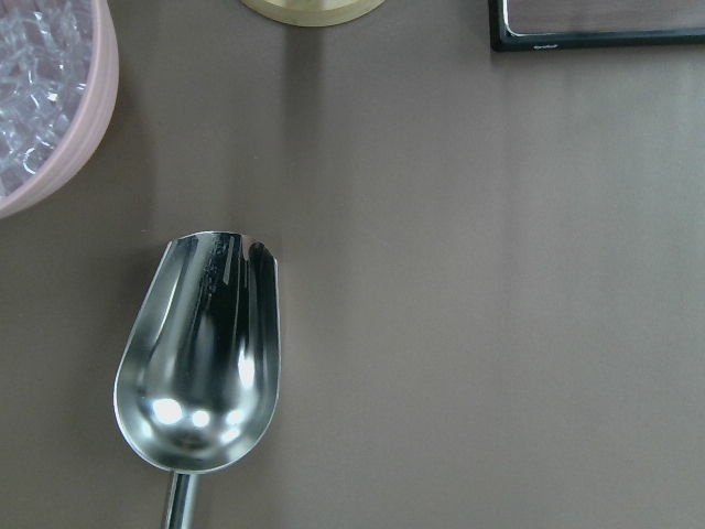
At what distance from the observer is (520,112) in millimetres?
351

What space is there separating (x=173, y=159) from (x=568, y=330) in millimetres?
296

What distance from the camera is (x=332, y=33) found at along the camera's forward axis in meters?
0.345

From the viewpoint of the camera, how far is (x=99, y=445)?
13.65 inches

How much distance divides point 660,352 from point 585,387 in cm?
5.9

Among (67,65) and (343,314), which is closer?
(67,65)

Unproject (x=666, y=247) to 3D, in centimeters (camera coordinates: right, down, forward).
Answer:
(22.0, -1.1, 35.7)

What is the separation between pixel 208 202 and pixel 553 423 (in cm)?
28.4

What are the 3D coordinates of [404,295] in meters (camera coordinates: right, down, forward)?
(0.035, 0.023, 0.352)

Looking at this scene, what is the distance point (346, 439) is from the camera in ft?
1.158

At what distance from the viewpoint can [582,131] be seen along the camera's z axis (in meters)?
0.352

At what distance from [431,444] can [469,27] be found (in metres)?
0.289

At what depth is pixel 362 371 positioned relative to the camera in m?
0.352

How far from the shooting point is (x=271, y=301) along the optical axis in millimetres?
336

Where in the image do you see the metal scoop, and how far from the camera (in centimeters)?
[204,353], 32.1 centimeters

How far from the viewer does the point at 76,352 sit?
34.5 cm

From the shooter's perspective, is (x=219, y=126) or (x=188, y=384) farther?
(x=219, y=126)
